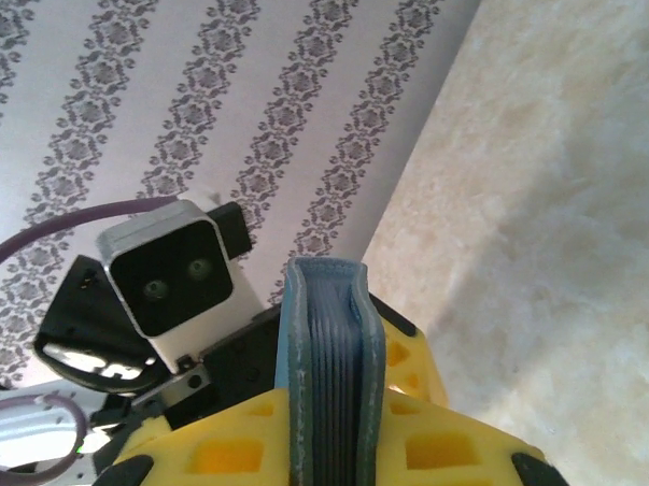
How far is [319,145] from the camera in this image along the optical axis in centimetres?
72.1

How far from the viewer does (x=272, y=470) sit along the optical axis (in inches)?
2.33

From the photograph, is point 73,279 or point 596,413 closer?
point 73,279

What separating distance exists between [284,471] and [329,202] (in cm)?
69.4

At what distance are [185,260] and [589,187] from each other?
0.348 m

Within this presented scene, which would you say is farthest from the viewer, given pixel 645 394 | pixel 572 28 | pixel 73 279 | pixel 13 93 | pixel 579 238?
pixel 13 93

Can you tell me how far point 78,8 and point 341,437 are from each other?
2.367ft

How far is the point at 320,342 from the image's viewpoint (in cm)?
6.9

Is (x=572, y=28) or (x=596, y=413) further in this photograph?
(x=572, y=28)

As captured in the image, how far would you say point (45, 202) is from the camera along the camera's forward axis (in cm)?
63.2

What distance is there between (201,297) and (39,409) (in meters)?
0.255

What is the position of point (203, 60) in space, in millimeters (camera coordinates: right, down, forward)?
(-184, -279, 647)

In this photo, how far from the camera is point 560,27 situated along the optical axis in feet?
1.551

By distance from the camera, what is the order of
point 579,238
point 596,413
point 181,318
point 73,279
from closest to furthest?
point 181,318 → point 73,279 → point 596,413 → point 579,238

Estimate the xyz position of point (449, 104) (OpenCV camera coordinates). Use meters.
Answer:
(0.188, -0.209, 0.642)

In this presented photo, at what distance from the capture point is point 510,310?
1.277ft

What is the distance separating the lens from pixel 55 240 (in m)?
0.646

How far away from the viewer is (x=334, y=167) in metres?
0.735

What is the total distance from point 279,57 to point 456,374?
1.762ft

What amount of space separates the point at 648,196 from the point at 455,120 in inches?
12.97

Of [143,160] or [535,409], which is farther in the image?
[143,160]

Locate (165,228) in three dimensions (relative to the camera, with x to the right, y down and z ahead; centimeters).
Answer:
(-5.9, -0.5, 15.6)

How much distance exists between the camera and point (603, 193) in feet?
1.139
